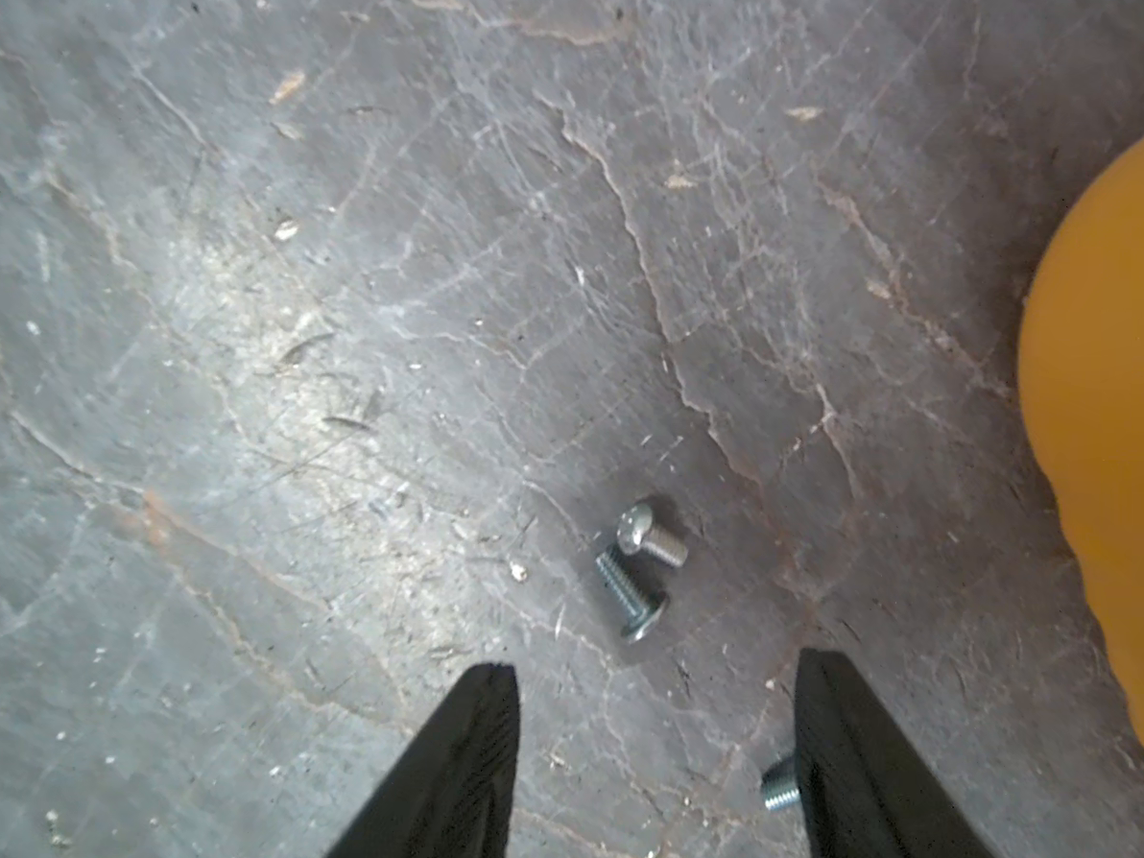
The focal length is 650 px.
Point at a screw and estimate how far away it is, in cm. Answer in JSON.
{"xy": [642, 537], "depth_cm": 12.4}
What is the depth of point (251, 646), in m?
0.12
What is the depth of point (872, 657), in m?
0.14
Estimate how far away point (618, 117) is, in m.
0.11
